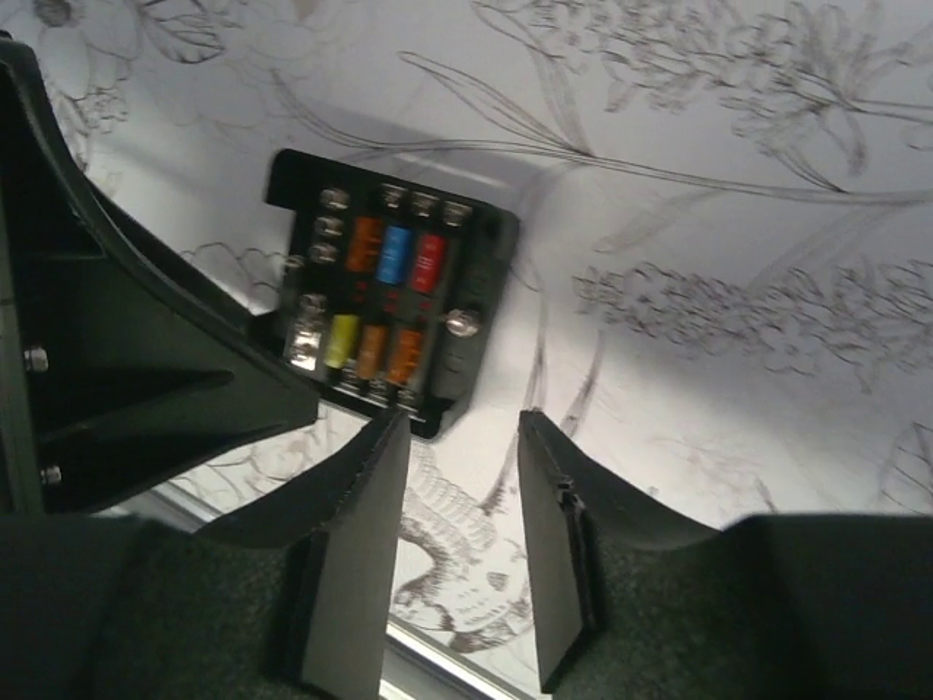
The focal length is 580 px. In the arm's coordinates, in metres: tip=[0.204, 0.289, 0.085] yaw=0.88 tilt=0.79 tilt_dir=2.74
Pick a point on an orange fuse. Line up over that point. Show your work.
Orange fuse: at (406, 356)
Going straight down, the gripper lands at: (512, 373)
Error right in the picture ≈ -0.032 m
Error up in the picture ≈ 0.009 m
Picture right, in the arm's axes = (cos(yaw), sin(yaw)) = (cos(0.88), sin(0.88)) = (0.637, 0.771)
Picture up, in the arm's axes = (-sin(yaw), cos(yaw)) = (-0.771, 0.637)
Move = error right · picture right + error up · picture up = -0.032 · (0.637, 0.771) + 0.009 · (-0.771, 0.637) = (-0.027, -0.019) m
Target = tip + move = (0.204, 0.289) + (-0.027, -0.019) = (0.177, 0.270) m
Length of the move = √((-0.027)² + (-0.019)²) = 0.033 m
Lined up to begin with (within 0.02 m)? 0.033 ≥ 0.02, so no
